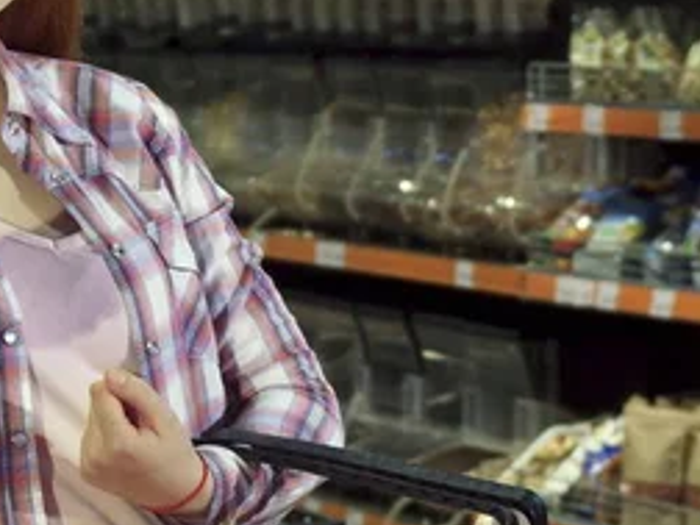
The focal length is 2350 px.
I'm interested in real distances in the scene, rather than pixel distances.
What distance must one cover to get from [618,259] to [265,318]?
2.95m

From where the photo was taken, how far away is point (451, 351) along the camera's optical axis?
551 cm

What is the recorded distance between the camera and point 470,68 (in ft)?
18.1

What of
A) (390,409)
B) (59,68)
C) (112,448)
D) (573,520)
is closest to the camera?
(112,448)

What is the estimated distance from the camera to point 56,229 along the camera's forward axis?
181cm

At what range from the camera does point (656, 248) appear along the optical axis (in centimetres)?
471

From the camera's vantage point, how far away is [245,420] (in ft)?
6.08

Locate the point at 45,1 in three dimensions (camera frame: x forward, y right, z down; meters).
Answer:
(1.96, -0.26, -0.22)

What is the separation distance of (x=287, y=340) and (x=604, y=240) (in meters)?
3.00

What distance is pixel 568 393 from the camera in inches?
212

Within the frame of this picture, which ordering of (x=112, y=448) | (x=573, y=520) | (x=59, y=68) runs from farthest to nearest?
1. (x=573, y=520)
2. (x=59, y=68)
3. (x=112, y=448)

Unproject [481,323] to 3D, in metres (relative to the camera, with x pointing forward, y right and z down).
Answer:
(5.48, 0.30, 0.14)

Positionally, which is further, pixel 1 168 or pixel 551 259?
pixel 551 259

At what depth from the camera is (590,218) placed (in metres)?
4.92

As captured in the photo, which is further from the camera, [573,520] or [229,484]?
[573,520]

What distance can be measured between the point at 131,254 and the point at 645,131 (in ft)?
9.80

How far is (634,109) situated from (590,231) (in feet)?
1.00

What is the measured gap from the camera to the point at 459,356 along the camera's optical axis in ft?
18.0

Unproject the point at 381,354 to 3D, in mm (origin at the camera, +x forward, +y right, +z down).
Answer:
(5683, 76, 221)

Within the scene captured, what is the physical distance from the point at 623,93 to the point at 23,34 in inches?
116

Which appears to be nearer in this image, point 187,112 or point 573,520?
point 573,520

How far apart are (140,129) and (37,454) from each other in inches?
12.1

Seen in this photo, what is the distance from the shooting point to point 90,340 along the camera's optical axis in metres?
1.77
